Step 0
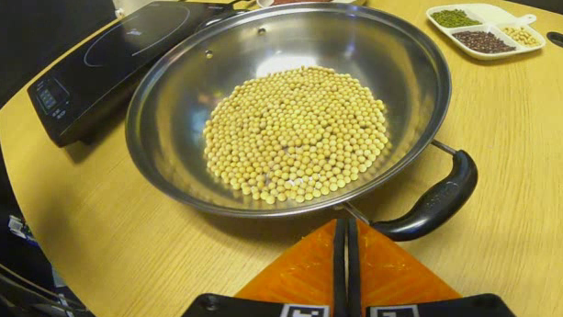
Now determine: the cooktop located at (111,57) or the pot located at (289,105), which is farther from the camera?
cooktop
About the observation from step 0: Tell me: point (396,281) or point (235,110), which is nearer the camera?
point (396,281)
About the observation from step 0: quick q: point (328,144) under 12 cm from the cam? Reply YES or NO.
NO
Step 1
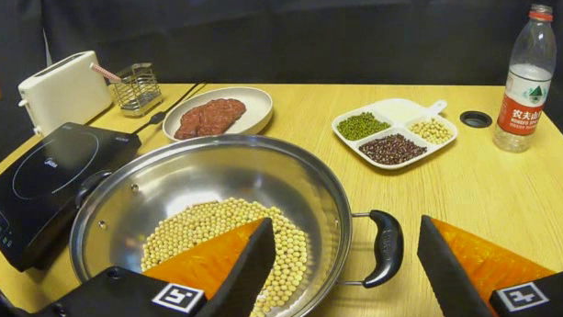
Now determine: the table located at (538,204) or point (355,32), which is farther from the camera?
point (355,32)
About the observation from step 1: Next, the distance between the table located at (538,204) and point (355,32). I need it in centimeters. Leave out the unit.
50.1
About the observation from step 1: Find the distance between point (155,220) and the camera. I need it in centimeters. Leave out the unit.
33.2
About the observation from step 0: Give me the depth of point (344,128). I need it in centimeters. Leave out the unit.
25.8
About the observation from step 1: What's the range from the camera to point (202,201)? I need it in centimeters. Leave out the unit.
35.7
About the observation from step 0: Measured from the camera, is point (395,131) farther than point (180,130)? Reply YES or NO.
NO
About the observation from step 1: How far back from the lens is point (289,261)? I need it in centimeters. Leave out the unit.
27.2
